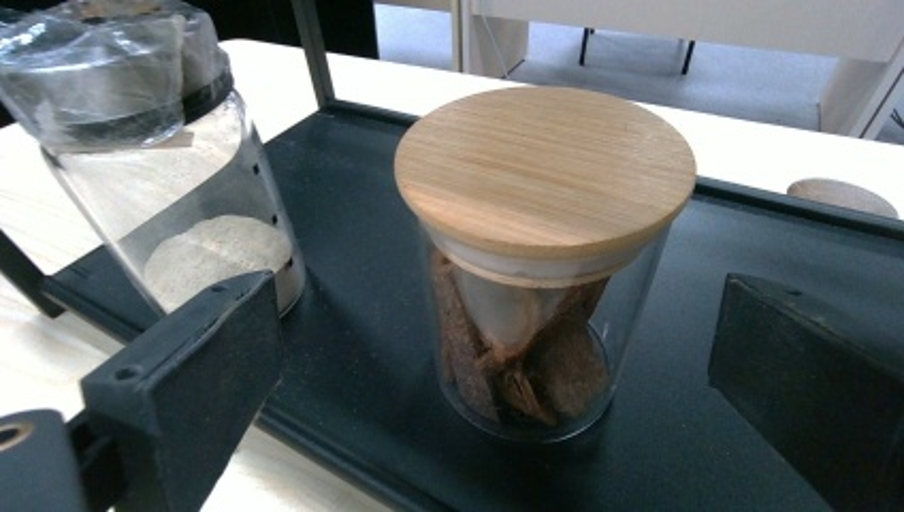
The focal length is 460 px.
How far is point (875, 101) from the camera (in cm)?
118.3
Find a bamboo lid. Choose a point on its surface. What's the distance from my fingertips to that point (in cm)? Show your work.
Where the fingertips would meet: pixel (488, 292), depth ~ 11.2 cm
Bamboo lid: pixel (544, 171), depth ~ 10.0 cm
Ahead = object depth - fingertip depth = 10.0 - 11.2 = -1.2 cm
Right of the fingertips ~ 1.1 cm
Down from the fingertips ~ -2.7 cm
Straight-line distance = sqrt(ahead**2 + right**2 + down**2) = sqrt((-1.2)**2 + 1.1**2 + (-2.7)**2) = 3.2 cm
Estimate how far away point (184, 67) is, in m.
0.12
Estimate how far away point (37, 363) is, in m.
0.19
